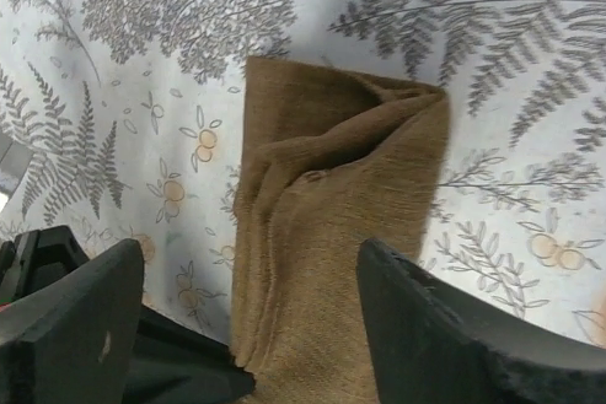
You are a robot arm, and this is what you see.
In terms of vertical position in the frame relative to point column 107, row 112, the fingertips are further down.
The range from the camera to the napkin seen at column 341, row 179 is 205 mm.
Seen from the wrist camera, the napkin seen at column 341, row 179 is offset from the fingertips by 35 mm right.
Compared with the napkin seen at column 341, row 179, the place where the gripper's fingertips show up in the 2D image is lower.
